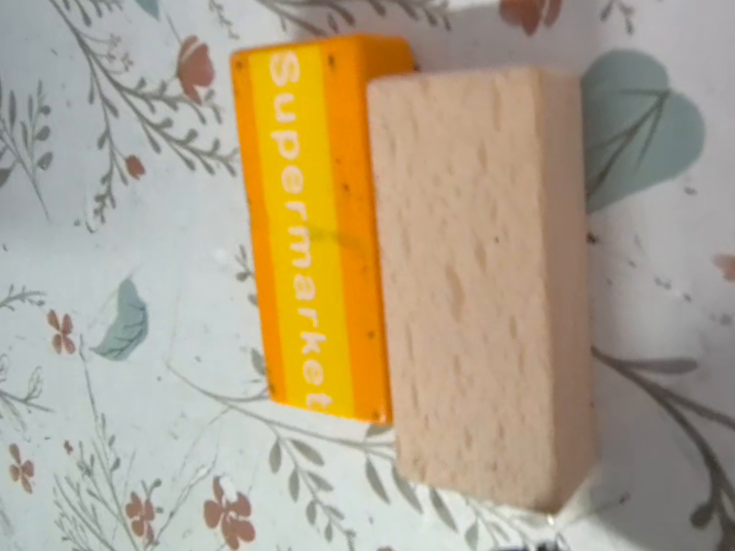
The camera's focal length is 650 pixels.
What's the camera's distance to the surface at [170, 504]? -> About 18.4 cm
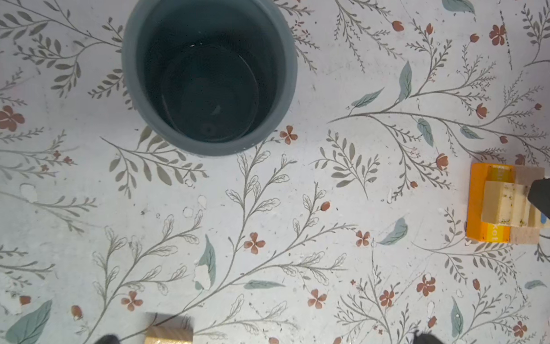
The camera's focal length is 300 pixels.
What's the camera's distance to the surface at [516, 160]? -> About 26.4 cm
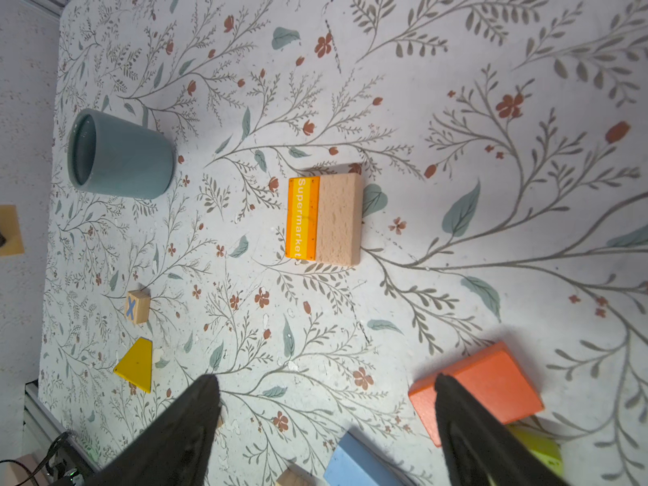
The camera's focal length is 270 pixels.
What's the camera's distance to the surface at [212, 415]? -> About 9.3 cm
